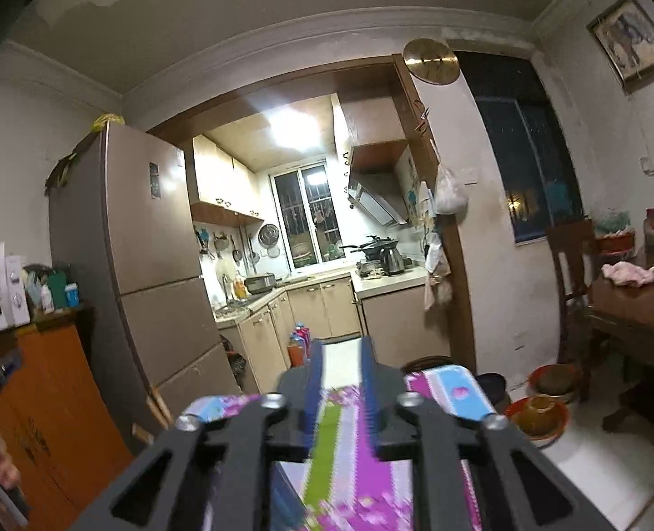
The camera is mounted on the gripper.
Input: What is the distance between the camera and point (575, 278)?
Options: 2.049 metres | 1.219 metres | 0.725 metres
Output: 1.219 metres
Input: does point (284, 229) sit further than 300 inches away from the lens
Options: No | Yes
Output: No
